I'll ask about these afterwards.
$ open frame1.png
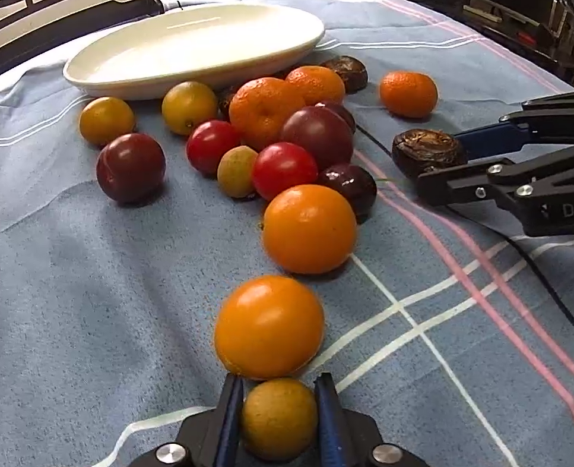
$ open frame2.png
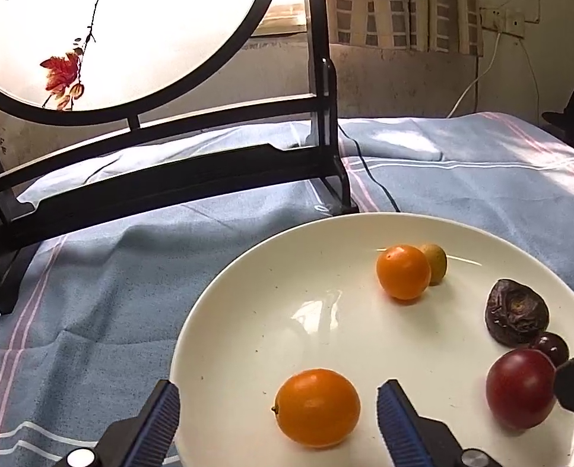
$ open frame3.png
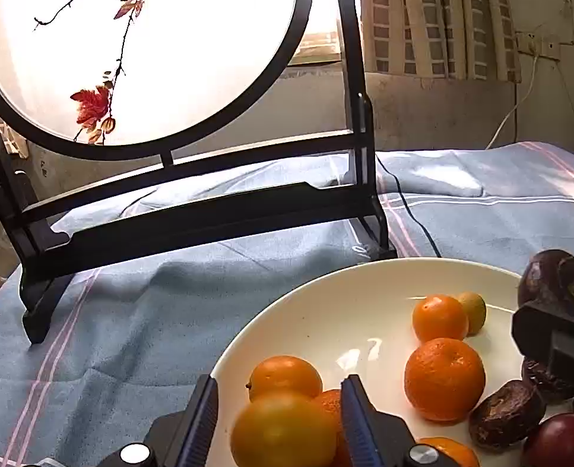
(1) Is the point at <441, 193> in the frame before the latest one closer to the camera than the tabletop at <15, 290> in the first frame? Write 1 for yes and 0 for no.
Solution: 0
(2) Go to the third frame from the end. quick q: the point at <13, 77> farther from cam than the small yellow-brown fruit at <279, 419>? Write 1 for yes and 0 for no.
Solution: 1
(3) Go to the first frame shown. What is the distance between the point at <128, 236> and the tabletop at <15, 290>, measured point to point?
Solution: 68 mm
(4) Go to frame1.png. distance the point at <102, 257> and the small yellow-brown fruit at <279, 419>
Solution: 116 mm
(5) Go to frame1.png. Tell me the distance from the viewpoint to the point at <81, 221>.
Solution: 178 mm
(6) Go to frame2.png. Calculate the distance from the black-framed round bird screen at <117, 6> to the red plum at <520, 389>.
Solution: 373 mm
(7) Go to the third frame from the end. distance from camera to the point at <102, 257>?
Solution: 160 mm
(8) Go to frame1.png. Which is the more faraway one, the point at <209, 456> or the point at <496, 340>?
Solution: The point at <496, 340>
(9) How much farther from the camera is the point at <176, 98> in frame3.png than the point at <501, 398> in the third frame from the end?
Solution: 172 mm
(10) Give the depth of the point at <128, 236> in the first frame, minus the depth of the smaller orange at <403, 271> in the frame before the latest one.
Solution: -51 mm
